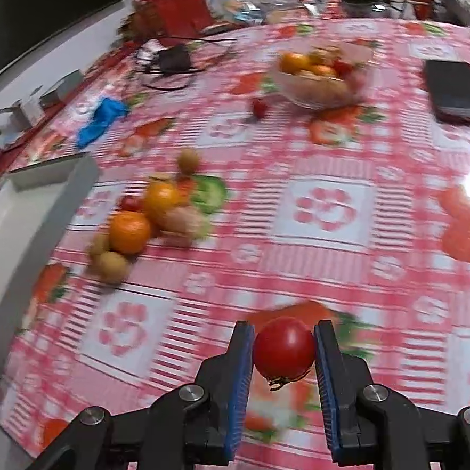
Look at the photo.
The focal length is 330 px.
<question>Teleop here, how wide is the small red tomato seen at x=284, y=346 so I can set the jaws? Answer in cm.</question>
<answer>2.3cm</answer>
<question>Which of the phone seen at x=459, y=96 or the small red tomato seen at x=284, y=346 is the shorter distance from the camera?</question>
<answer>the small red tomato</answer>
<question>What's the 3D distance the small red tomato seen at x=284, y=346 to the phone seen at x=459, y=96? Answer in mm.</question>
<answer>345mm</answer>
